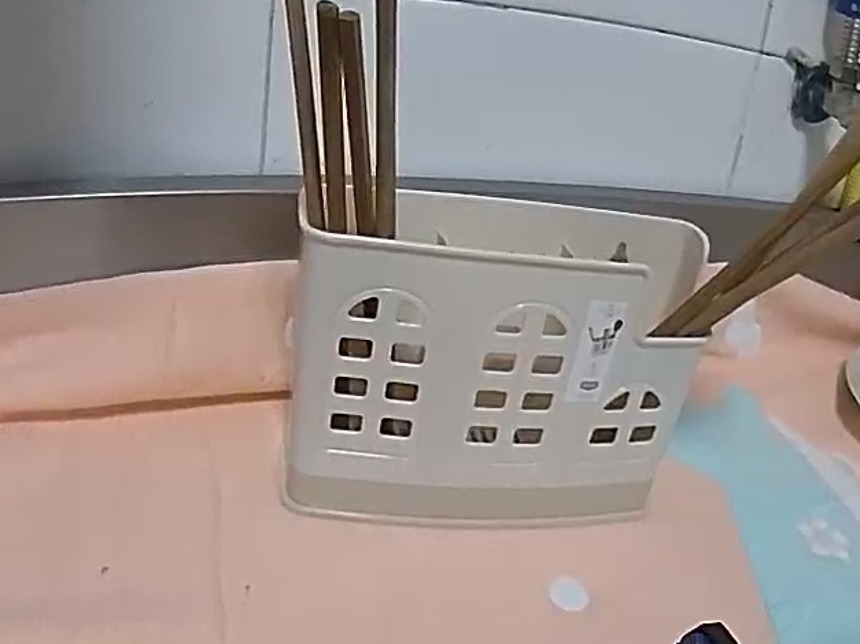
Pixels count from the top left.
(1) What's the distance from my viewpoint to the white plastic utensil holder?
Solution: 36 centimeters
